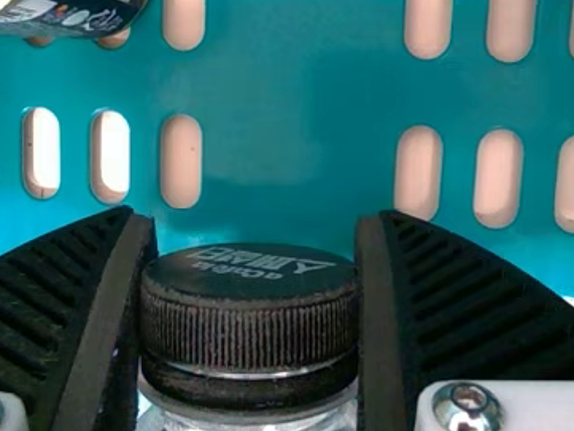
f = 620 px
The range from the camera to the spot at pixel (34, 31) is 0.122 meters.
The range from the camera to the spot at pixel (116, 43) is 0.147 meters.
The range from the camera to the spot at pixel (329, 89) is 0.144 meters.
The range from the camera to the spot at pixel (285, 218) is 0.151 meters.
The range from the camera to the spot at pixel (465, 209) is 0.145 meters.
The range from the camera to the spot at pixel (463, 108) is 0.141 meters.
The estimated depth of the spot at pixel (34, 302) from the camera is 0.097 meters.
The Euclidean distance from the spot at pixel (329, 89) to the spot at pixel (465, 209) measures 0.042 meters.
